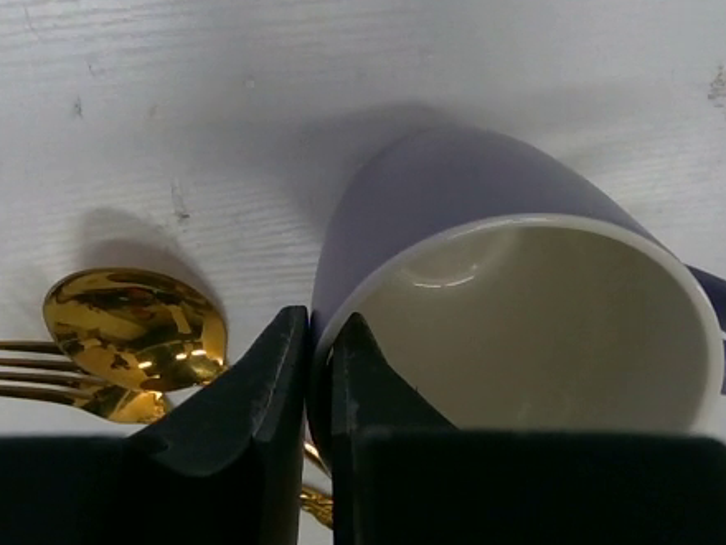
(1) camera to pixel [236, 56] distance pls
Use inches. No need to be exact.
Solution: 7 in
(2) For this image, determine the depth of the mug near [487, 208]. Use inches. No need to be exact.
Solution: 5 in
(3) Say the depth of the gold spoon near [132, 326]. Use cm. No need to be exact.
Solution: 19 cm
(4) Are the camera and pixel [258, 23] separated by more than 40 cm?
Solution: no
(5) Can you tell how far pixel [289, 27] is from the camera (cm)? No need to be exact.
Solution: 19 cm
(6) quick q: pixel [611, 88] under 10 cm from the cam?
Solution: no
